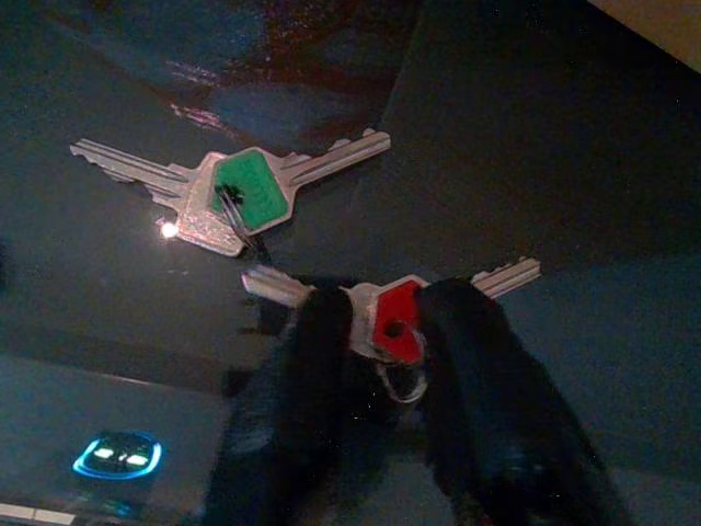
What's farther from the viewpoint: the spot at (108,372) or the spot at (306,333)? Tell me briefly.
It's the spot at (108,372).
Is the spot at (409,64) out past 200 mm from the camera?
nope
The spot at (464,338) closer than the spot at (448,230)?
yep
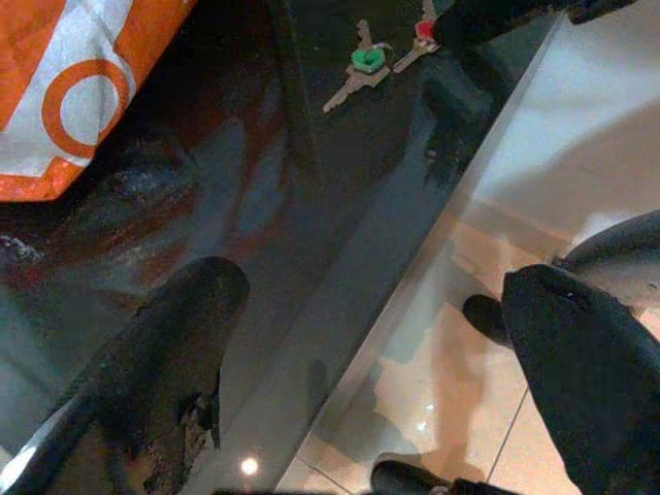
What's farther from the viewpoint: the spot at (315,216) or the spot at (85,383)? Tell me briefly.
It's the spot at (315,216).
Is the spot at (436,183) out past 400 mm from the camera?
nope
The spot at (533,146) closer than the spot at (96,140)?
nope
